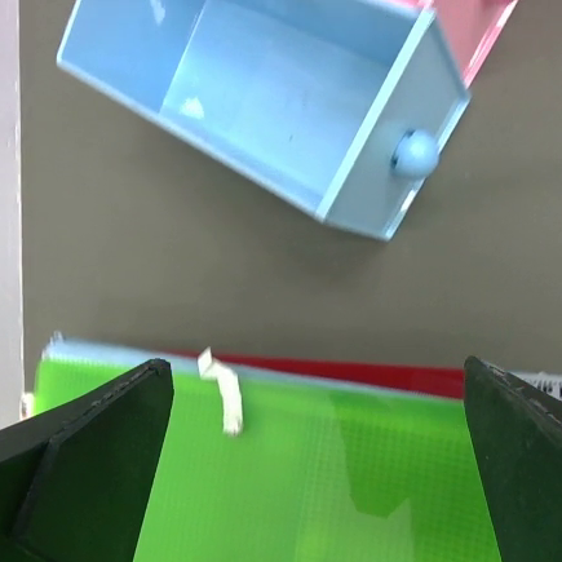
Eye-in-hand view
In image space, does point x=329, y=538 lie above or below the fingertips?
Below
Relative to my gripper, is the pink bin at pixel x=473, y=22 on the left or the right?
Right
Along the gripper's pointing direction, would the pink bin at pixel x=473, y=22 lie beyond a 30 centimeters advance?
No
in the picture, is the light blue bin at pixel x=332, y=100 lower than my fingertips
No
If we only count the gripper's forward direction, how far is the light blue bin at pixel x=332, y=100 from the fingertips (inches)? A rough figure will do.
6 inches
